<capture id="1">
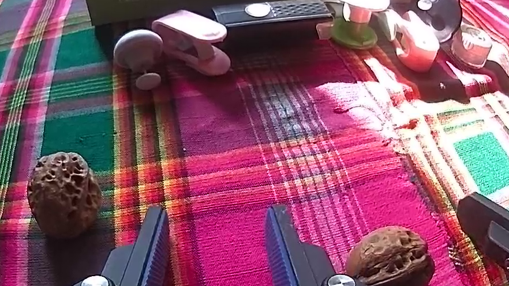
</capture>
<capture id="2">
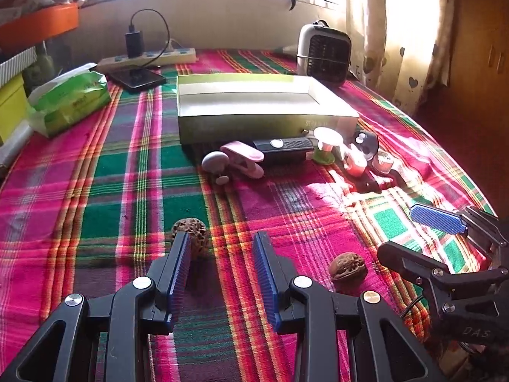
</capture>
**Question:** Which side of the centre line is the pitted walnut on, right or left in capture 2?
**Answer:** right

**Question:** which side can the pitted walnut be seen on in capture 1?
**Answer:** left

